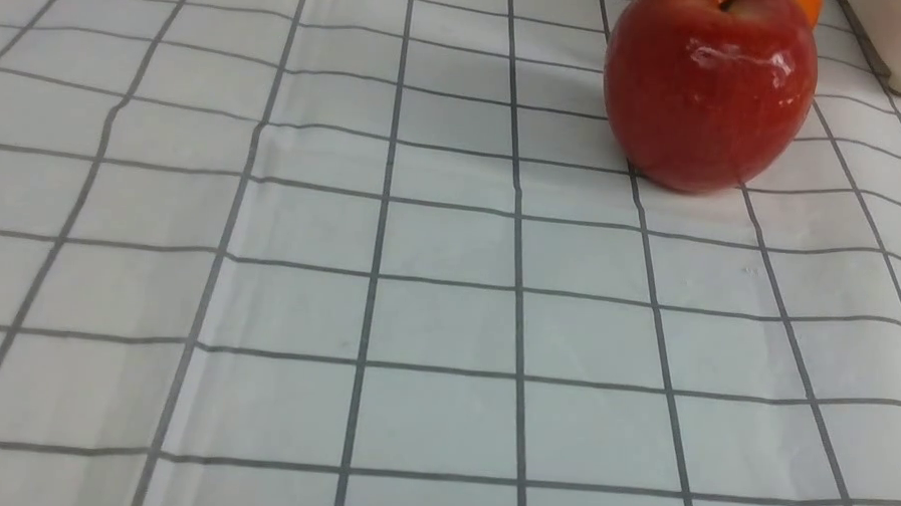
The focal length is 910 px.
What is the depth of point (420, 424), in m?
0.250
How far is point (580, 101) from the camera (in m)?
0.396
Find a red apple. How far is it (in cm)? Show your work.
Position in the image: (710, 86)
Endpoints: (605, 95), (814, 95)
Size in the image = 814 - 605 = 209 px
Actual size ≈ 7.6 cm
Distance from the camera = focal length · actual size / size in the image = 910 · 7.6 / 209 = 33.1 cm
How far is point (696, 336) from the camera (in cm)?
30.1
